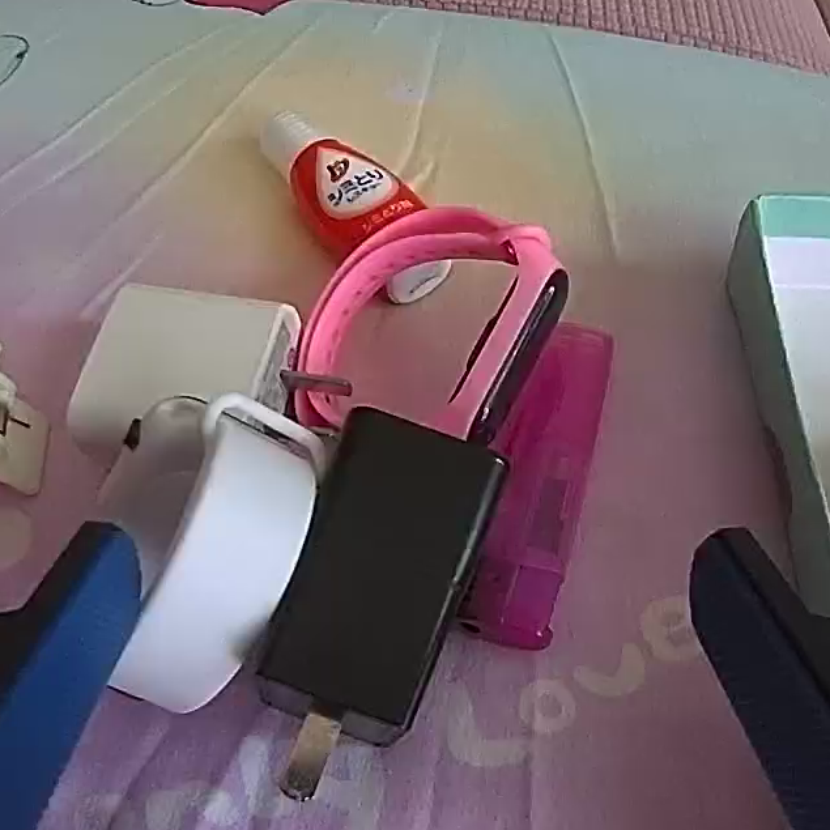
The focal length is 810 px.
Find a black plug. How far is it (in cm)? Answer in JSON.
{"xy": [387, 562], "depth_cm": 12.4}
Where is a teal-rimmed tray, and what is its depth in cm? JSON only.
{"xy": [769, 327], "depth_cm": 16.8}
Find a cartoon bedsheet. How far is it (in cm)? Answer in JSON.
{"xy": [157, 814], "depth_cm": 12.5}
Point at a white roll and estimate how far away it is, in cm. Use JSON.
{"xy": [220, 596], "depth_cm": 11.7}
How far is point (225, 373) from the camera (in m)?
0.16
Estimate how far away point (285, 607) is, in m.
0.12
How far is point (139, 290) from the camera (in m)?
0.18
